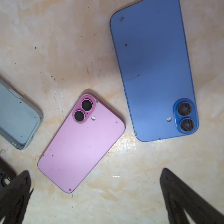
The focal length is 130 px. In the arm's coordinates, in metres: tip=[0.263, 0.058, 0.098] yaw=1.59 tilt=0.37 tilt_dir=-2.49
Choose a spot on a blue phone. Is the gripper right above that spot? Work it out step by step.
Blue phone: pixel (154, 70)
Going straight down, the gripper lands at: (106, 132)
Gap right in the image ≈ 0.052 m
Gap up in the image ≈ 0.075 m
Image right, in the arm's axes = (cos(yaw), sin(yaw)) = (cos(1.59), sin(1.59)) = (-0.019, 1.000)
Image up, in the arm's axes = (-sin(yaw), cos(yaw)) = (-1.000, -0.019)
Move = gap right · image right + gap up · image up = 0.052 · (-0.019, 1.000) + 0.075 · (-1.000, -0.019) = (-0.076, 0.051) m
Target = tip + move = (0.263, 0.058) + (-0.076, 0.051) = (0.187, 0.109) m
Length of the move = √((-0.076)² + 0.051²) = 0.092 m
Lined up (within 0.02 m)? 0.092 ≥ 0.02, so no
